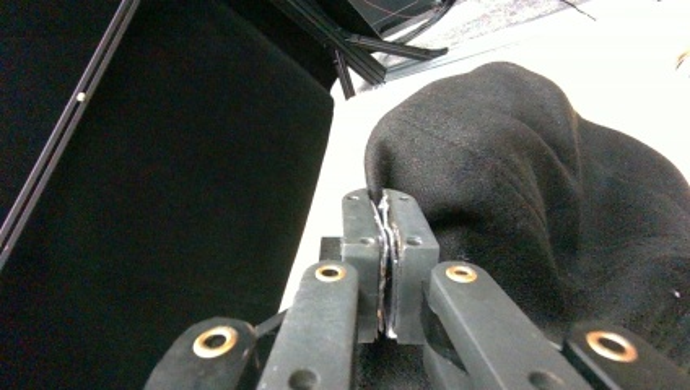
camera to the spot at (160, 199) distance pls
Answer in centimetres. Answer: 114.9 centimetres.
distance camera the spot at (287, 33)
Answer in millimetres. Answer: 1544 millimetres.
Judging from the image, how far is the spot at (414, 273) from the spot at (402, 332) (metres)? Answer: 0.016 metres.
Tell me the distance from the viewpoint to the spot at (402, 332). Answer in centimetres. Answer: 8.6 centimetres.
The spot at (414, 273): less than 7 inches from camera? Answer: Yes.
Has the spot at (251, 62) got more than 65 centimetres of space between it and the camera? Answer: Yes.
